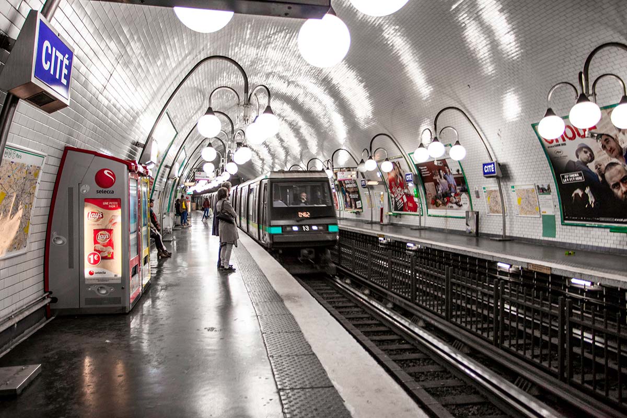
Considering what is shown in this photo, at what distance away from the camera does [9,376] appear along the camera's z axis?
3.53m

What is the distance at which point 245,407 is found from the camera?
10.3ft

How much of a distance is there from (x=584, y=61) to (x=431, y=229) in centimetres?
978

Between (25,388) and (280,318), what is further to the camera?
(280,318)

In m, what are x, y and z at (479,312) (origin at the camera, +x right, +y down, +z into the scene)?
(3.15, 1.95, 8.05)

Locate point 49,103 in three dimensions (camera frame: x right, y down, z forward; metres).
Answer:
(-1.87, -0.75, 3.03)

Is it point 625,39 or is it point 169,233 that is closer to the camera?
point 625,39

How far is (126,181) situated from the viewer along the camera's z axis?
18.9 ft

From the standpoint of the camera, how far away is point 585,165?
9.86m

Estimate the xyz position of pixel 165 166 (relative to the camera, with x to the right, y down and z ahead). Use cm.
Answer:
(-568, -164, 1636)

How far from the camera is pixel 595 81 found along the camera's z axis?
7.01 m

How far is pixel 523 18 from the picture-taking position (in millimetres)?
8344

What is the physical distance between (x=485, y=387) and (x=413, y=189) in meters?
13.7

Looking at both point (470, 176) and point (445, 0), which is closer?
point (445, 0)

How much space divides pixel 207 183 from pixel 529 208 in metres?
26.1

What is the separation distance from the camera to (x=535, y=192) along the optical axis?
38.1 ft

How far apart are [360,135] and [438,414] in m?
15.9

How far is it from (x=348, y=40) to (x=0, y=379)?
381cm

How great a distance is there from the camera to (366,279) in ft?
36.7

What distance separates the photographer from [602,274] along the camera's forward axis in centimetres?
705

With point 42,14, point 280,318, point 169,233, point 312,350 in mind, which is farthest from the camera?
point 169,233

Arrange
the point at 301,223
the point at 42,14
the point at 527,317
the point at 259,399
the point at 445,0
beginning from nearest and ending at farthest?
the point at 42,14 < the point at 259,399 < the point at 527,317 < the point at 445,0 < the point at 301,223

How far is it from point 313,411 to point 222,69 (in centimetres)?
1192
